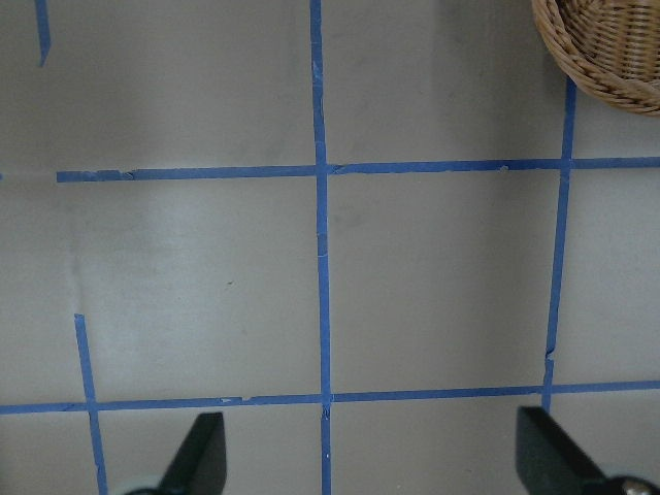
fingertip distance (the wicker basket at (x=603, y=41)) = 428 millimetres
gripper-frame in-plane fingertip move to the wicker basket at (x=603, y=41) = right by 231 millimetres; up by 218 millimetres
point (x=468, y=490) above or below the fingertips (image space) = below
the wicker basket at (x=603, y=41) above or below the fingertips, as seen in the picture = above
